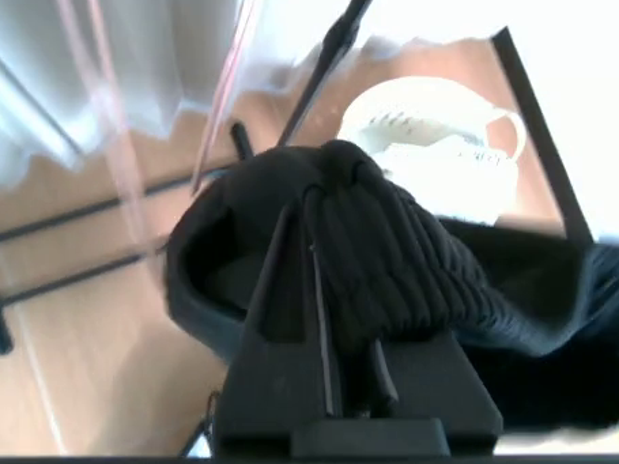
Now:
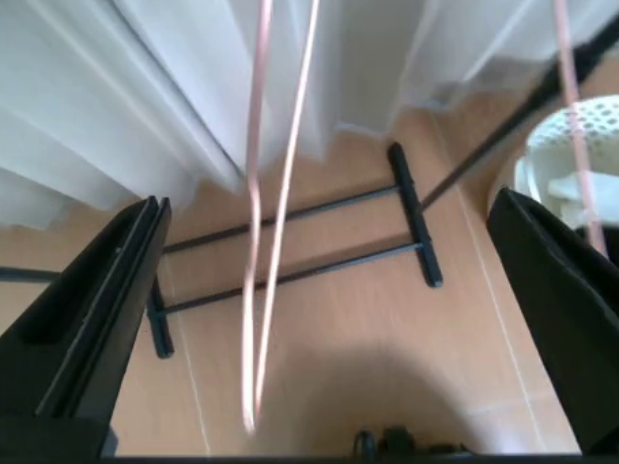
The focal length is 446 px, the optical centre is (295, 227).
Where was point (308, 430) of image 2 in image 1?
[168, 405]
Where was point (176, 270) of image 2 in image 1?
[10, 260]
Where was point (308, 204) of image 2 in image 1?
[154, 183]
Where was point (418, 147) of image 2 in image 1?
[261, 130]
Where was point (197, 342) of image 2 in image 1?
[41, 334]
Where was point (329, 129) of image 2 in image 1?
[173, 109]
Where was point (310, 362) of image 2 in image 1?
[167, 338]
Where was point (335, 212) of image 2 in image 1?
[182, 190]
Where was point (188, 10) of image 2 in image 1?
out of view
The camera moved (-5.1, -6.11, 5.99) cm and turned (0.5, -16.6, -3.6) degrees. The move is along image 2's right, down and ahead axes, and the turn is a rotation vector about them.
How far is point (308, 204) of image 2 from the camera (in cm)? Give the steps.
Same point in image 1: (154, 183)
Lens distortion: small
Corrected for the turn = (154, 183) rotated by (-0.5, 16.6, 3.6) degrees = (290, 184)
Parallax in y = 184 - 204 = -20 px
Pixels from centre = 184 - 227 = -43 px
Depth = (focal length × move down - pixels from centre × move ahead) / parallax = (446 × (-6.11) - (-43) × 5.99) / (-20) = (-2725.06 - (-257.57)) / (-20) = -2467.49 / (-20) = 123.4 cm
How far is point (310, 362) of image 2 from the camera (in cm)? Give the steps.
Same point in image 1: (167, 338)
Lens distortion: small
Corrected for the turn = (167, 338) rotated by (-0.5, 16.6, 3.6) degrees = (293, 334)
Parallax in y = 334 - 362 = -28 px
Pixels from centre = 334 - 227 = 107 px
Depth = (focal length × move down - pixels from centre × move ahead) / parallax = (446 × (-6.11) - 107 × 5.99) / (-28) = (-2725.06 - 640.93) / (-28) = -3365.99 / (-28) = 120.2 cm
